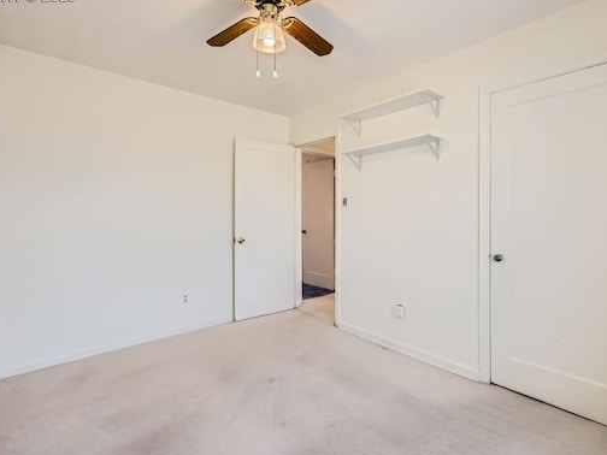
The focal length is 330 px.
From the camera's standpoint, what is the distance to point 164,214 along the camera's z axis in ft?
11.2

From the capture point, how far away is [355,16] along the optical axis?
2108mm

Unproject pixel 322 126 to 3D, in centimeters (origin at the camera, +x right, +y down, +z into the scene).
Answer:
(23, -118, 387)

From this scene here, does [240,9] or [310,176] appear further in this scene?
[310,176]

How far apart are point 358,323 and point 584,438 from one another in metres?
1.93

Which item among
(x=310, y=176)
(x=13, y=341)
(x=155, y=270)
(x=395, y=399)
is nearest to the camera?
(x=395, y=399)

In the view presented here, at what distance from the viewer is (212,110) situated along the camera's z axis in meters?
3.73

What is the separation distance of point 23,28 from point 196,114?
59.7 inches

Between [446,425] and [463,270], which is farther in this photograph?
[463,270]

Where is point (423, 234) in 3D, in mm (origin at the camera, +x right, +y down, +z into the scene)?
(1038, 54, 2848)

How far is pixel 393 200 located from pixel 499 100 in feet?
3.78

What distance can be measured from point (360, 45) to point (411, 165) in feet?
3.54

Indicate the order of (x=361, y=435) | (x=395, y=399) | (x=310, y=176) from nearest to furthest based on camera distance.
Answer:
(x=361, y=435)
(x=395, y=399)
(x=310, y=176)

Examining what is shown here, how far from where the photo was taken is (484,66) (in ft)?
7.90

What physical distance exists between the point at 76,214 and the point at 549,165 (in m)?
3.66

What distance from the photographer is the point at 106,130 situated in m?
3.06

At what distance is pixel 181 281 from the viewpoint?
140 inches

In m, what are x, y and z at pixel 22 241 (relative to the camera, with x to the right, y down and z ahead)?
(-2.20, 0.10, 2.70)

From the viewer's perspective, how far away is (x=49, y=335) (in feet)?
9.31

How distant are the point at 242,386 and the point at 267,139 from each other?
2896 mm

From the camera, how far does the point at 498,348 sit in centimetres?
240

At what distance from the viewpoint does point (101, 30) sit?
2348 mm
